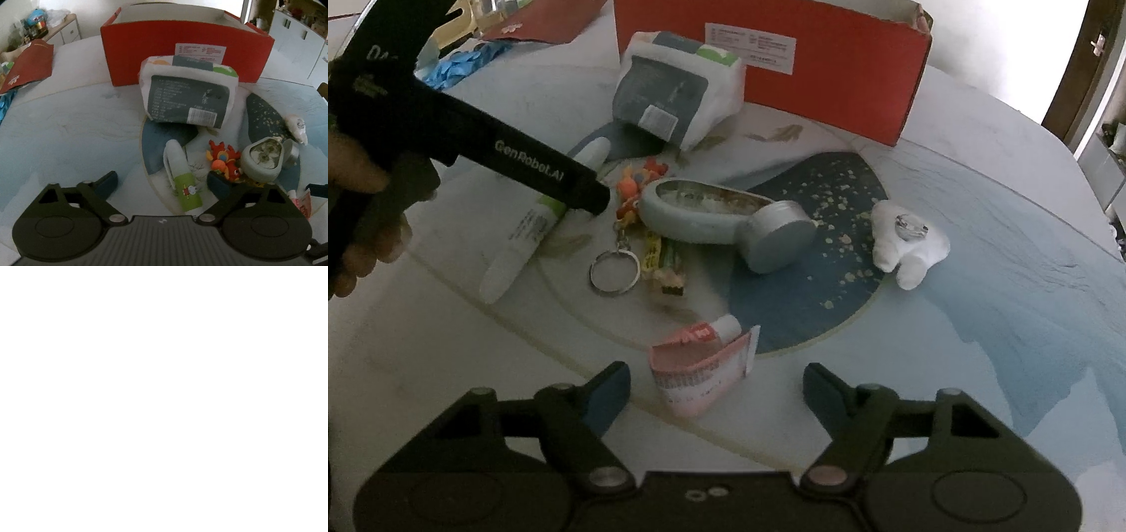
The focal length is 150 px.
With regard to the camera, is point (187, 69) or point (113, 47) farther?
point (113, 47)

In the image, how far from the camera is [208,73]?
0.498 feet

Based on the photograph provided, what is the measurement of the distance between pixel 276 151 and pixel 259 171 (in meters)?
0.049

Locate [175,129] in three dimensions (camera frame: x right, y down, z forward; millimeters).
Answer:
(17, -8, 194)

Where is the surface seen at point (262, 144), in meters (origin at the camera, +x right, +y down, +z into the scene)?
(0.123, 0.011, 0.158)

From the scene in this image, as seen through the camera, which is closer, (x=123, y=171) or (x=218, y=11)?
(x=123, y=171)

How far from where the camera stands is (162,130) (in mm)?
193

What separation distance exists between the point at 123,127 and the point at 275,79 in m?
0.367

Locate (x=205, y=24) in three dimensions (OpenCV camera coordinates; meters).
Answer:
(0.059, -0.149, 0.159)

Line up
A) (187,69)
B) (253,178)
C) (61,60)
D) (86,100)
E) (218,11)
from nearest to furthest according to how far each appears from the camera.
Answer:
(253,178) → (187,69) → (86,100) → (218,11) → (61,60)

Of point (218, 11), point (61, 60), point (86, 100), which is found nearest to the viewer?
point (86, 100)

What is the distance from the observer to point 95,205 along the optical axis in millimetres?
70

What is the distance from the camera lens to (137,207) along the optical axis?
0.140m

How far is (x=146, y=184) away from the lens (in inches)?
6.07

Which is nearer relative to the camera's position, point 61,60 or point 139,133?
point 139,133

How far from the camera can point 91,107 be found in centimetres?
21.7

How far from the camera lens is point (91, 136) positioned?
0.613 feet

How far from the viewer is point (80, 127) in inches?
7.71

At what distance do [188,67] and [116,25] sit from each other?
0.109 m

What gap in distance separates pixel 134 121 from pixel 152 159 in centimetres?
6.2

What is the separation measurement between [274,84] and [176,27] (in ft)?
0.868

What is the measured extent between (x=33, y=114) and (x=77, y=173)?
0.179m

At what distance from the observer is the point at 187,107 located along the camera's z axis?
170mm
